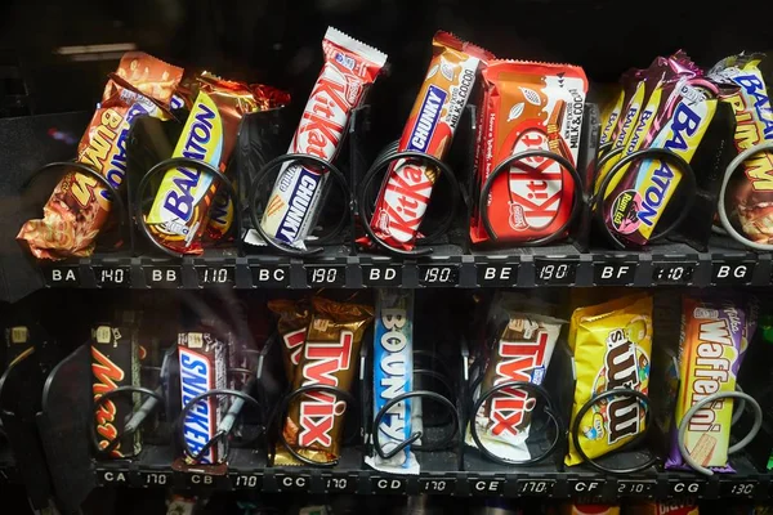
<question>distance camera the yellow wrapper at column 610, row 368</question>
<answer>748 mm</answer>
<question>Give the depth of the orange wrapper at column 104, row 157 relative to the camera.</question>
<answer>722 mm</answer>
<question>Tell me if the candy bar wrapper at column 320, row 135 is beyond 2000 mm from the camera. Reply YES or NO.</question>
<answer>NO</answer>
<question>What's the depth of the purple wrapper at column 710, row 335 in this frame?</question>
<answer>744 mm</answer>
